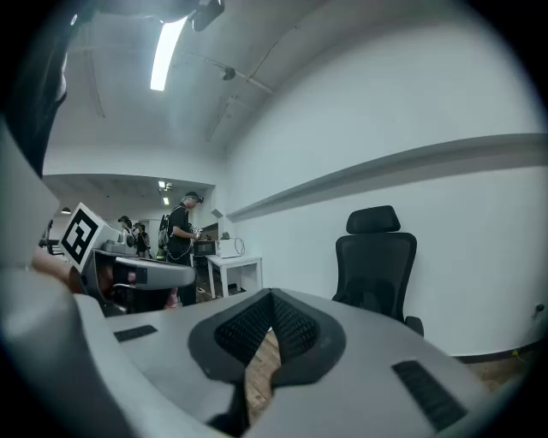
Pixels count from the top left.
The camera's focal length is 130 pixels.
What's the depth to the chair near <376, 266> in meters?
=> 0.63
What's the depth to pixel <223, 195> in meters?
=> 2.26
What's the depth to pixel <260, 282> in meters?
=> 1.58
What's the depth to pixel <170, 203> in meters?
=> 4.25
